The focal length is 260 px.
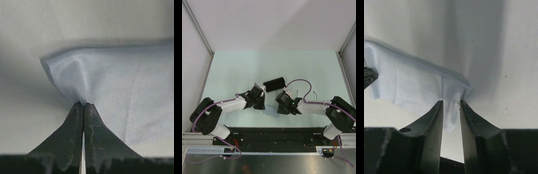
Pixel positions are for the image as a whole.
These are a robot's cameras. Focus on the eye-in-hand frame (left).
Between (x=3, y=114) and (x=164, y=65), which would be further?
(x=164, y=65)

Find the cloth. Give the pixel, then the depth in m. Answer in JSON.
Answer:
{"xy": [150, 87], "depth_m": 0.169}

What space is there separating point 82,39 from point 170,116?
0.09 metres

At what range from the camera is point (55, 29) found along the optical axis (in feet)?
0.43

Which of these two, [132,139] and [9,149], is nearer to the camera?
[9,149]

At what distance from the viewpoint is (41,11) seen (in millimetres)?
126

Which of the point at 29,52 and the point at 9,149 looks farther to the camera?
the point at 9,149

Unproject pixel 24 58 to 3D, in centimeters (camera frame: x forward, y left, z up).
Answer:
(13.3, 3.2, 1.5)

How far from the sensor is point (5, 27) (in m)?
0.12

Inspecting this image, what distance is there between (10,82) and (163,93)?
99 mm

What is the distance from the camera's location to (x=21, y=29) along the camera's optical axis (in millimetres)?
127

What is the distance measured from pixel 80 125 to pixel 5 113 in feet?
0.18

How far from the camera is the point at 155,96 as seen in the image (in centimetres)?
17.4

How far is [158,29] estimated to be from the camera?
15.3 centimetres

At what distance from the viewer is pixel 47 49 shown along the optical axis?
0.444 feet

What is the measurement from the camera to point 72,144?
3.47 inches

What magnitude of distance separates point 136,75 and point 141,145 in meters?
0.06

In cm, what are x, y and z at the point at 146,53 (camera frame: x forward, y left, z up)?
(15.6, -3.6, 2.0)
